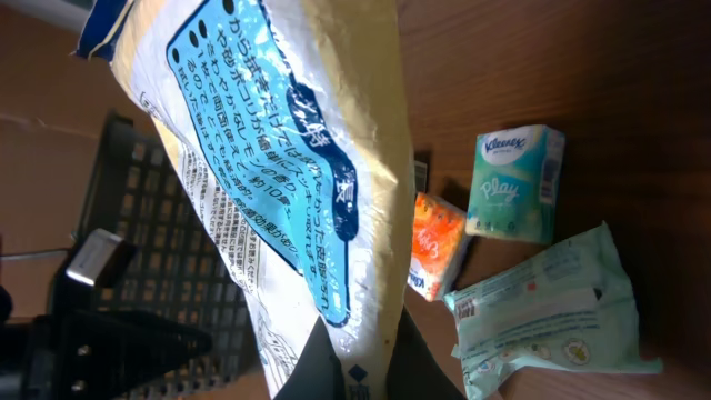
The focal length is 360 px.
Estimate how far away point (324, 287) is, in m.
0.074
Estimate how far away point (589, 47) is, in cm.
23.3
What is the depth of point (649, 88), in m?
0.200
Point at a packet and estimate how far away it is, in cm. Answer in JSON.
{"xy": [547, 317], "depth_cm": 18.7}
